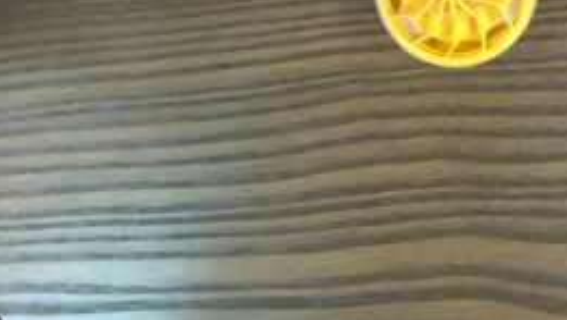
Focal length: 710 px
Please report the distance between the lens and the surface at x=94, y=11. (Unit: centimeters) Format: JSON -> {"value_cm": 26.9}
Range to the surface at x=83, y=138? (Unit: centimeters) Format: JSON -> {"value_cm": 28.5}
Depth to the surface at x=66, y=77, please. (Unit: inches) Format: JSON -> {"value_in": 11.0}
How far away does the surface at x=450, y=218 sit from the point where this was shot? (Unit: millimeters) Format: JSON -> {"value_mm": 258}
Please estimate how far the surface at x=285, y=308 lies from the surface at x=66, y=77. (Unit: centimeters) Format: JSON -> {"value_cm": 12.3}
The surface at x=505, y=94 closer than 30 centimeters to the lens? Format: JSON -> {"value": true}
